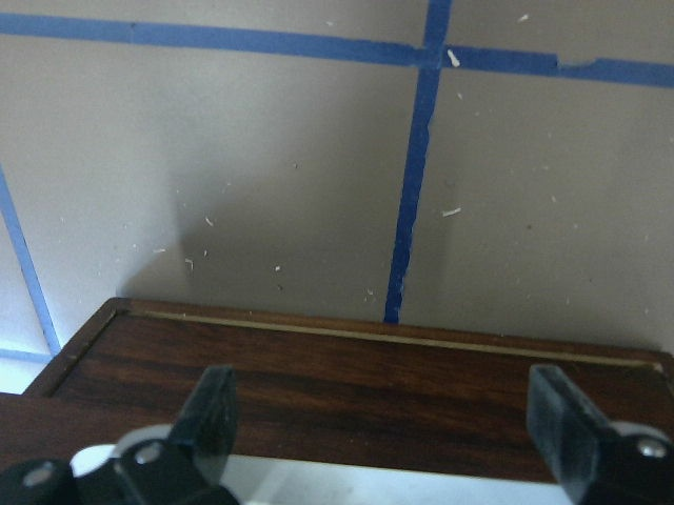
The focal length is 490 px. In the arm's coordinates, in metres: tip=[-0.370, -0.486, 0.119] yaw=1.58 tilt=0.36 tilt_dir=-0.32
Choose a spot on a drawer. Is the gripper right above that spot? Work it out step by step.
Drawer: pixel (348, 347)
Spot straight below the gripper: (398, 204)
Offset right in the picture ≈ -0.026 m
Offset up in the picture ≈ -0.082 m
Picture right, in the arm's axes = (cos(yaw), sin(yaw)) = (cos(1.58), sin(1.58)) = (-0.009, 1.000)
Picture up, in the arm's axes = (-sin(yaw), cos(yaw)) = (-1.000, -0.009)
Move = offset right · picture right + offset up · picture up = -0.026 · (-0.009, 1.000) + (-0.082) · (-1.000, -0.009) = (0.082, -0.025) m
Goal = tip + move = (-0.370, -0.486) + (0.082, -0.025) = (-0.288, -0.511) m
Length of the move = √(0.082² + (-0.025)²) = 0.086 m
Lined up (within 0.02 m)? 0.086 ≥ 0.02, so no
